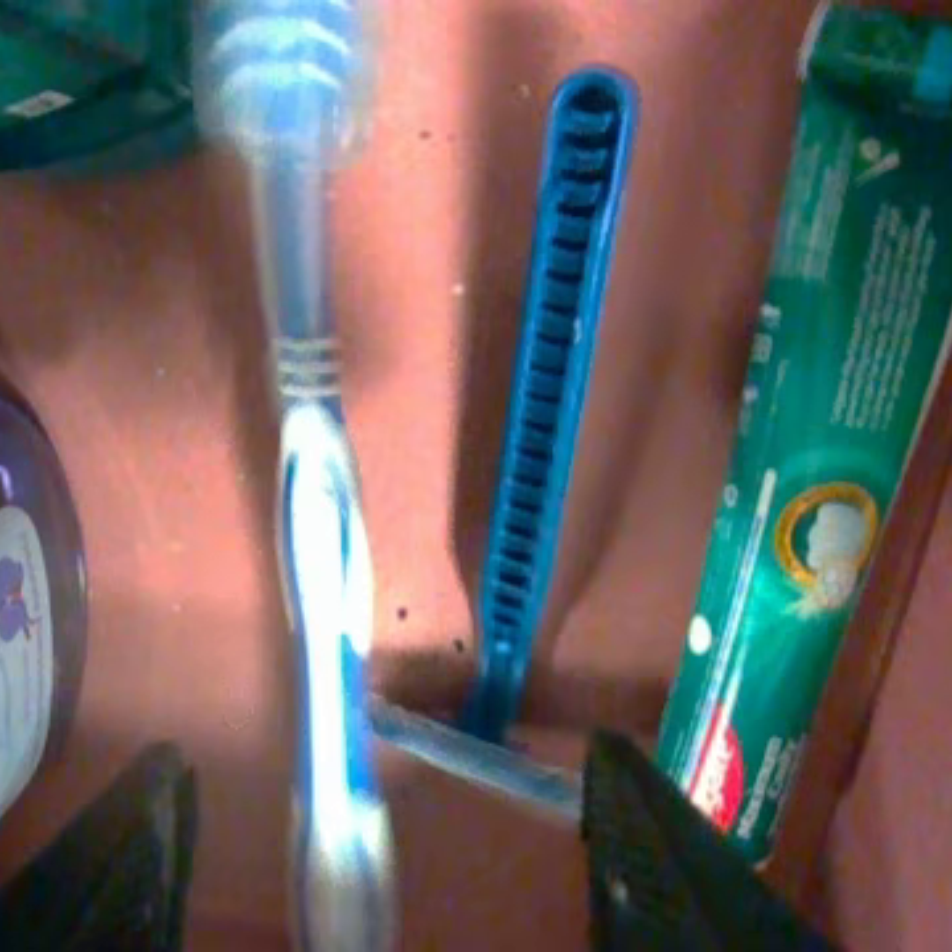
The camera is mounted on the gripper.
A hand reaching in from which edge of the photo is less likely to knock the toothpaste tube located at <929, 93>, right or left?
left
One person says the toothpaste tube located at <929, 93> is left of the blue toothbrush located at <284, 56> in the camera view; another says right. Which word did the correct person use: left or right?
right
